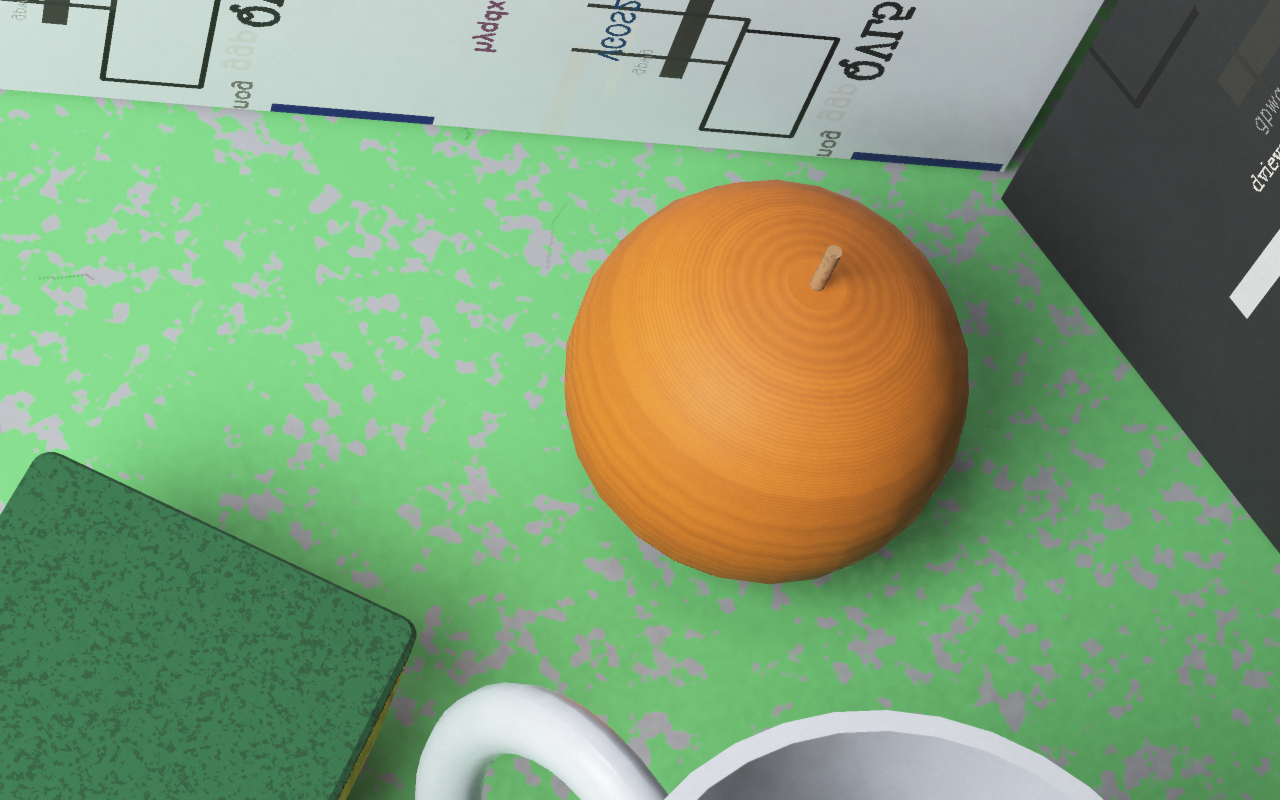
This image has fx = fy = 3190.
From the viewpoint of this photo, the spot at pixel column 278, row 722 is 49 cm away.
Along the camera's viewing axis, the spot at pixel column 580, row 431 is 53 cm out.
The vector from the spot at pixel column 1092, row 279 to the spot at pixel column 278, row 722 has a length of 20 cm.
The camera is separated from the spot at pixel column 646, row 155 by 60 cm.
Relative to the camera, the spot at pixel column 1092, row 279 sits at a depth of 60 cm.
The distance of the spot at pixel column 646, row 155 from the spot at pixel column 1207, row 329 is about 11 cm.
